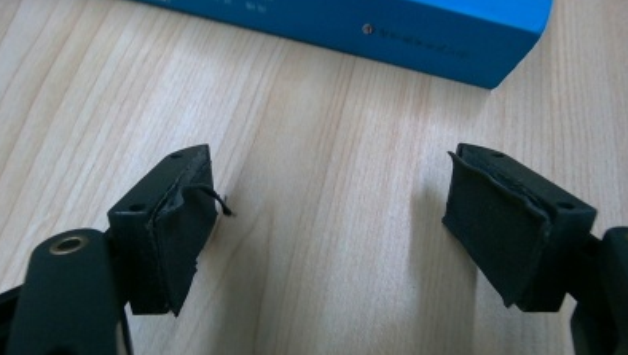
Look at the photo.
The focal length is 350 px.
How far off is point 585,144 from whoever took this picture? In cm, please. 11.4 cm.
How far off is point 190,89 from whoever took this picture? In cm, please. 11.9 cm.
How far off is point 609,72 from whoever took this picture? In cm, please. 12.6 cm.
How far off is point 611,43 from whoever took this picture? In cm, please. 13.1 cm.
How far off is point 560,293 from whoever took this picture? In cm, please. 6.8 cm.
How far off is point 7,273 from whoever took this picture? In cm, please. 9.5 cm.
